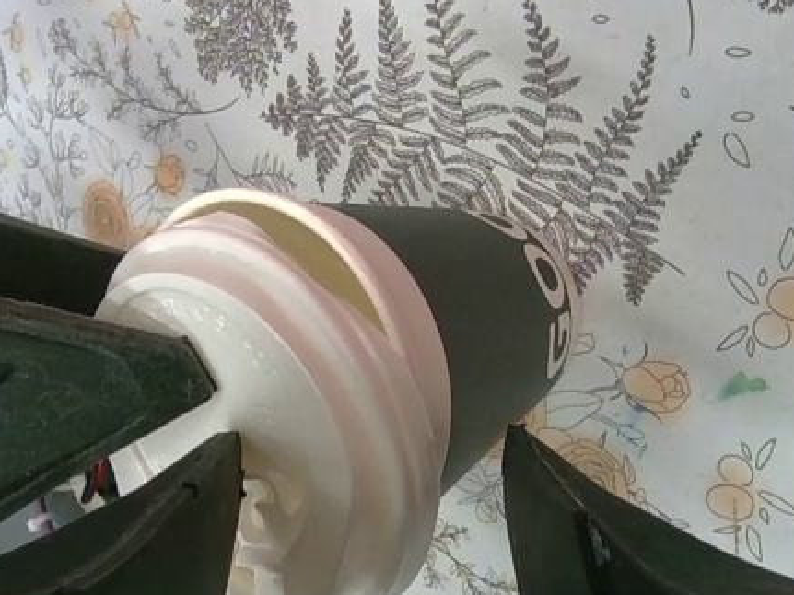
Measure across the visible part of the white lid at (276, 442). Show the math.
Physical span ≈ 8.5 cm
Endpoints: (127, 256), (397, 593)
Span in the image = √((397 - 127)² + (593 - 256)²) = 432 px
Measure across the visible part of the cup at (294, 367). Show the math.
Physical span ≈ 8.3 cm
Endpoints: (131, 251), (455, 482)
Span in the image = √((455 - 131)² + (482 - 251)²) = 398 px
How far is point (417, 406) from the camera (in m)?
0.130
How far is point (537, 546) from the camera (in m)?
0.119
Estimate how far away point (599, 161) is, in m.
0.205
